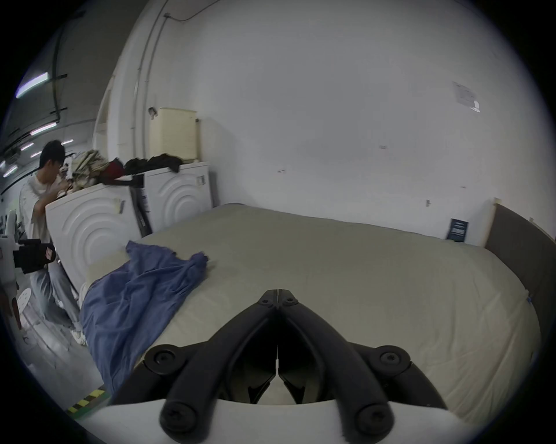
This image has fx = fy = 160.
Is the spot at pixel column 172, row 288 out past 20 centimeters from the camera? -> Yes
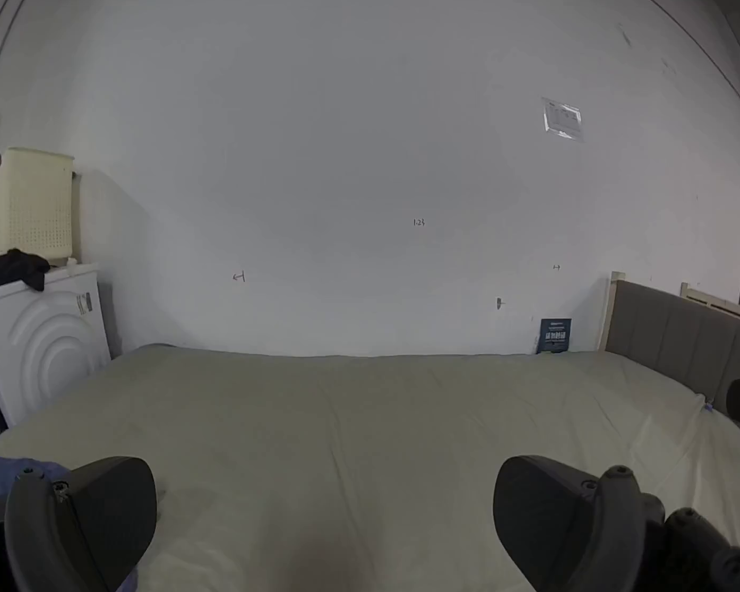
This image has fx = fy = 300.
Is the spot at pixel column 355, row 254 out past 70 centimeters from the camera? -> Yes
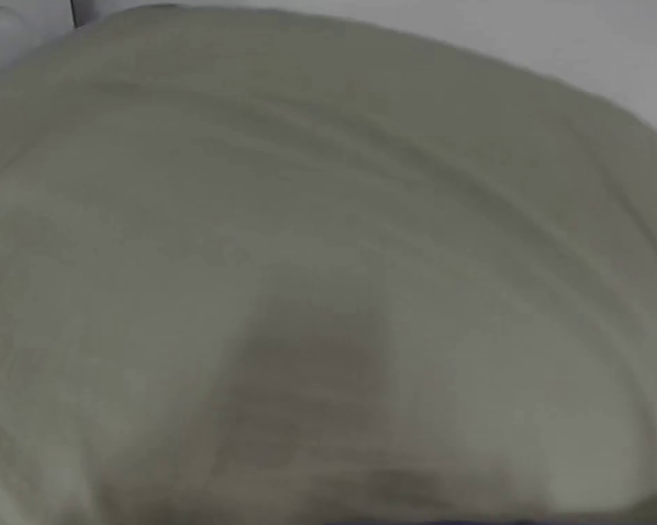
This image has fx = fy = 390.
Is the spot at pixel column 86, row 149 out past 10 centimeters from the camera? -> Yes
